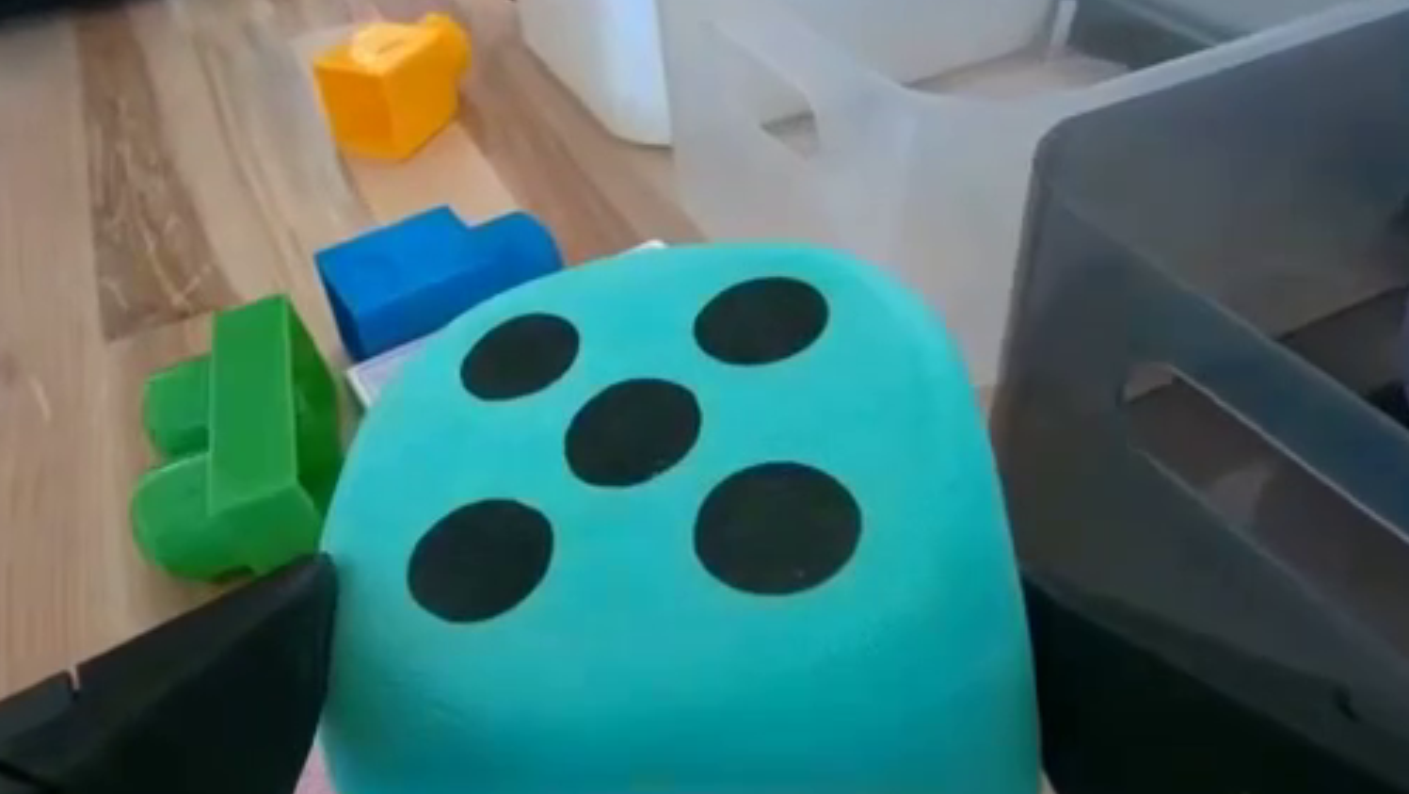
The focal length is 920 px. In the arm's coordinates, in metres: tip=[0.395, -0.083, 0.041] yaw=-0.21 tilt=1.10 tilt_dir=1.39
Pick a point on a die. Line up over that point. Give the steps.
Die: pixel (676, 620)
Going straight down, the gripper lands at: (675, 600)
Error right in the image ≈ -0.001 m
Error up in the image ≈ -0.009 m
Image right, in the arm's axes = (cos(yaw), sin(yaw)) = (cos(-0.21), sin(-0.21)) = (0.978, -0.208)
Image up, in the arm's axes = (-sin(yaw), cos(yaw)) = (0.208, 0.978)
Move = error right · image right + error up · image up = -0.001 · (0.978, -0.208) + (-0.009) · (0.208, 0.978) = (-0.003, -0.009) m
Target = tip + move = (0.395, -0.083) + (-0.003, -0.009) = (0.392, -0.092) m
Length of the move = √((-0.003)² + (-0.009)²) = 0.009 m
Lined up already (within 0.02 m)? 0.009 < 0.02, so yes
